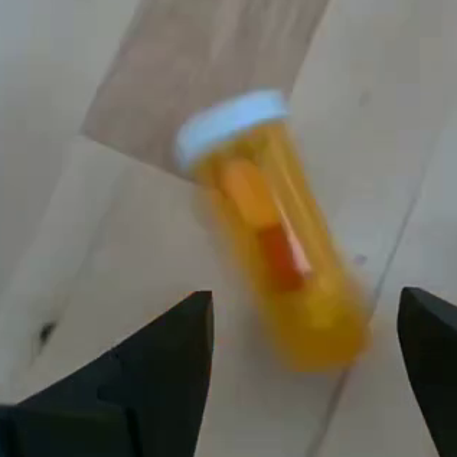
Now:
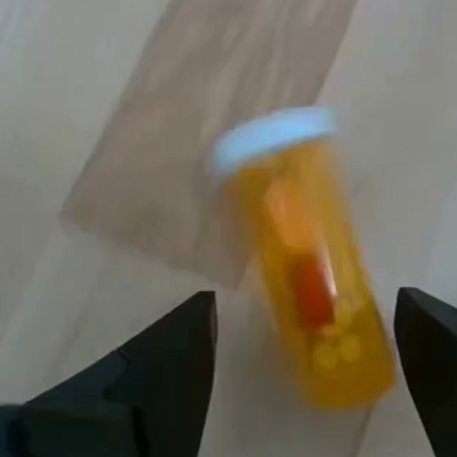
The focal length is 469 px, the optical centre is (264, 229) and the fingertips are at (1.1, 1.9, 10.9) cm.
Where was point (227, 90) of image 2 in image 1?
[233, 12]
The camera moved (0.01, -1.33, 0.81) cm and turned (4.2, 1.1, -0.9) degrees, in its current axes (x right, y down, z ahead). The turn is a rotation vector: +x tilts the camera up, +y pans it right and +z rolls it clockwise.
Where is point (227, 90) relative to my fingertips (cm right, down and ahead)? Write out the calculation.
In image 1: (233, 12)
Lens distortion: small
Corrected for the turn = (233, 12) rotated by (-4.2, -1.1, 0.9) degrees = (228, 52)
Shift in y = 52 − 90 = -38 px
Pixels from centre = 52 − 229 = -177 px
Depth = (focal length × move down − pixels from centre × move ahead) / shift = (469 × (-1.33) − (-177) × 0.81) / (-38) = (-623.77 − (-143.37)) / (-38) = -480.4 / (-38) = 12.6 cm
Right of the camera = (x − centre x) × depth / focal length = (227 − 264) × 12.6 / 469 = -1.0 cm
Down from the camera = (y − centre y) × depth / focal length = (90 − 229) × 12.6 / 469 = -3.7 cm
Offset = (right, down, depth) − fingertips = (-1.0, -3.7, 12.6) − (1.1, 1.9, 10.9) = (-2.1, -5.6, 1.7) cm
Between the fingers? no
